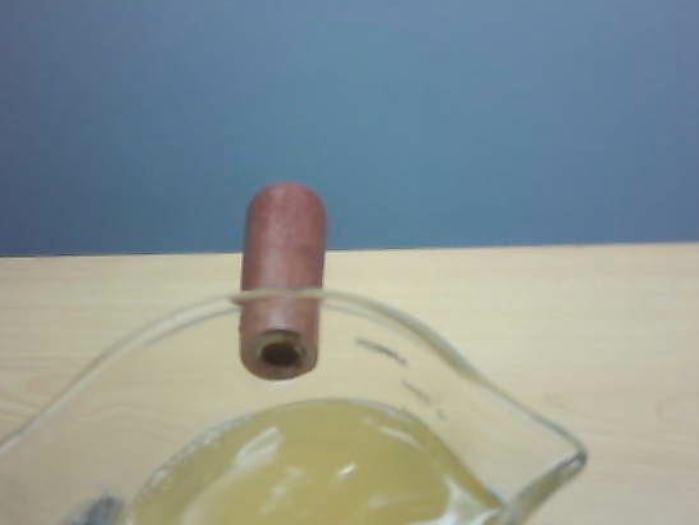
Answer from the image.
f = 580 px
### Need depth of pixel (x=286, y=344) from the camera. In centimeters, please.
Pixel (x=286, y=344) has a depth from the camera of 10.0 cm.

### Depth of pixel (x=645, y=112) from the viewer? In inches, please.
Seen from the camera, pixel (x=645, y=112) lies at a depth of 18.2 in.

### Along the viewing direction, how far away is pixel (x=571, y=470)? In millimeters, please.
Pixel (x=571, y=470) is at a depth of 304 mm.

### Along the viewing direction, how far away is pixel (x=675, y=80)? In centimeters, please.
The distance from the camera to pixel (x=675, y=80) is 45.0 cm.

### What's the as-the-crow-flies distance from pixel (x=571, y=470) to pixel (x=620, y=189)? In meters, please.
Measured in 3D, the distance from pixel (x=571, y=470) to pixel (x=620, y=189) is 0.275 m.

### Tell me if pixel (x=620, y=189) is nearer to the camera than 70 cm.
Yep

